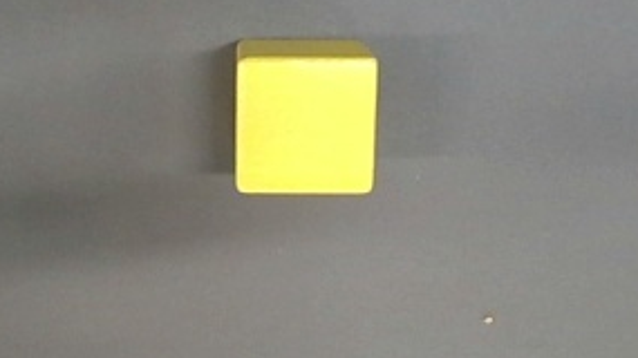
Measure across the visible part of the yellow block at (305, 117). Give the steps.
Real size ≈ 4.8 cm
Opposite edges: (238, 117), (374, 117)
Size in pixels = 374 - 238 = 136 px
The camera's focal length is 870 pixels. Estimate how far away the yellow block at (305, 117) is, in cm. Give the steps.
Distance = focal length * real size / size in pixels = 870 * 4.8 / 136 = 30.7 cm
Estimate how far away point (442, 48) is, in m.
0.349
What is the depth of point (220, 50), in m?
0.349
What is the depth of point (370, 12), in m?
0.346
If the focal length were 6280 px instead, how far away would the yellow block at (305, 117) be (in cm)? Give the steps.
Distance = focal length * real size / size in pixels = 6280 * 4.8 / 136 = 221.6 cm
